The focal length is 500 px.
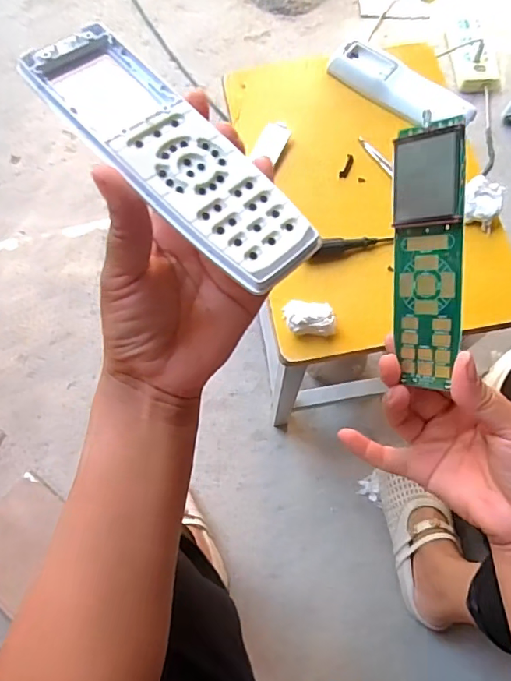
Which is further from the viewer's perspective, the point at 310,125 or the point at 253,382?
the point at 253,382

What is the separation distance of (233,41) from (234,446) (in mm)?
878

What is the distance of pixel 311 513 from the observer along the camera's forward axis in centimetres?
81.5

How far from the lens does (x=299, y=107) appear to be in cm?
52.7

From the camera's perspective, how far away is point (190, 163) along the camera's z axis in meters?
0.225

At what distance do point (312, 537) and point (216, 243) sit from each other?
70.2cm

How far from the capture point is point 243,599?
777mm

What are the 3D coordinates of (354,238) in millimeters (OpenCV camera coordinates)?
(92, -95, 468)

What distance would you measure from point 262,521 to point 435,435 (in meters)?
0.538

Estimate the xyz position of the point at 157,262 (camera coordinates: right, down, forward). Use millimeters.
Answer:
(-50, -40, 260)

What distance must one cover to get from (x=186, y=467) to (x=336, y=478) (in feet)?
1.888

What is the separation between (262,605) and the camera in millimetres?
778

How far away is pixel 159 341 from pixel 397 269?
0.489ft

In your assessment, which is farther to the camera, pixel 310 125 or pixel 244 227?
pixel 310 125

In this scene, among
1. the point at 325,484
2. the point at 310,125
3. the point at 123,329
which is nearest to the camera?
the point at 123,329

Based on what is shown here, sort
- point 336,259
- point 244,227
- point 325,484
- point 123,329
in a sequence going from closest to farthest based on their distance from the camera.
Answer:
point 244,227 < point 123,329 < point 336,259 < point 325,484

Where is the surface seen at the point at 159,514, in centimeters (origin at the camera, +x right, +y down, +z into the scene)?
(-5.4, 9.8, 28.4)

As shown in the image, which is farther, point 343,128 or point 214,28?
point 214,28

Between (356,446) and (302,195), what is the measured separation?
258 mm

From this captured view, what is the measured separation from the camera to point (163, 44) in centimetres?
111.6

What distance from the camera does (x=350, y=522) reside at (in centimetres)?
80.9

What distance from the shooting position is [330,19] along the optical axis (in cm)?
112.8

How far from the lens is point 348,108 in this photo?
520 mm
